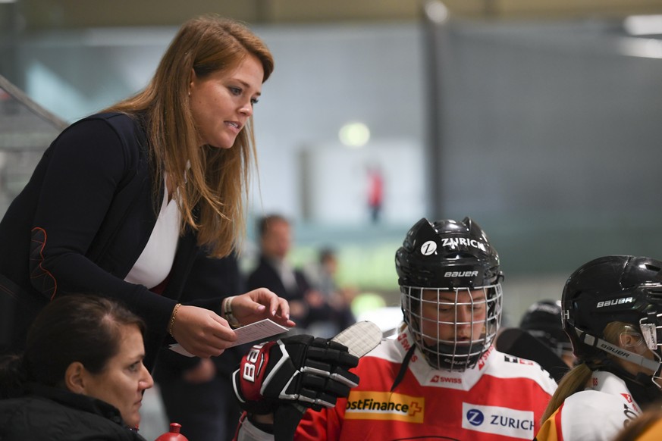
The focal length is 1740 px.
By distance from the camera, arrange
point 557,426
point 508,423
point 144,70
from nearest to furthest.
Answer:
point 557,426, point 508,423, point 144,70

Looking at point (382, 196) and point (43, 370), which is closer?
point (43, 370)

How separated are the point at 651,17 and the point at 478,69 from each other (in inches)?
69.2

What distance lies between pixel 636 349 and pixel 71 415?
1328 millimetres

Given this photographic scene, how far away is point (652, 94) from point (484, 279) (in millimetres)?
10525

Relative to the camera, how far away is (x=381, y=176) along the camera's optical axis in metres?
23.6

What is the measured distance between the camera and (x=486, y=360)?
4.49m

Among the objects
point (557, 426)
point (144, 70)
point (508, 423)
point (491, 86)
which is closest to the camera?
point (557, 426)

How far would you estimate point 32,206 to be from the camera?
4.00m

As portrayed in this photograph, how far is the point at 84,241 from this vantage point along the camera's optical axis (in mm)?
3871

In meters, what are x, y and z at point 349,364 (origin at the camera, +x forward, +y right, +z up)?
(3.77, 0.04, -0.31)

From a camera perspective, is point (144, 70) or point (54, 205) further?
point (144, 70)

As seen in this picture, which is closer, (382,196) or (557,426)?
(557,426)

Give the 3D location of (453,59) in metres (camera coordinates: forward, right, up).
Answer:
(15.11, 1.06, 1.40)

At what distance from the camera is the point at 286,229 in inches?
478

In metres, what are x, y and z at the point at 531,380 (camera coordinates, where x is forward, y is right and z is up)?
(4.45, 0.52, -0.41)

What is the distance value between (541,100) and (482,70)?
1.91 feet

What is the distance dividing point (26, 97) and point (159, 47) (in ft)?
57.6

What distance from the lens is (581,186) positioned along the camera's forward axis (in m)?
15.1

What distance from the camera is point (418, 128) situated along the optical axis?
2361 cm

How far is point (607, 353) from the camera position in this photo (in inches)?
155

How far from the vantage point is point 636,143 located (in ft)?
47.8

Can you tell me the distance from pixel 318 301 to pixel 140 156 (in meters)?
9.52
